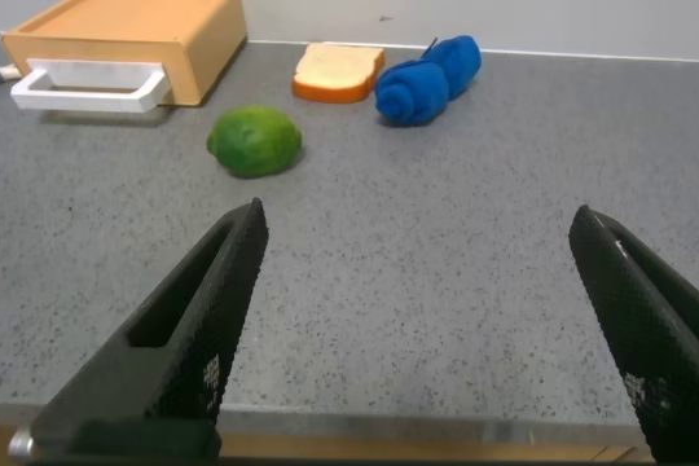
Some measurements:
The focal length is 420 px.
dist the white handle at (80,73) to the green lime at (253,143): 26.2 centimeters
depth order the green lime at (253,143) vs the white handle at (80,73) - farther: The white handle
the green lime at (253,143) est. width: 8.4 centimeters
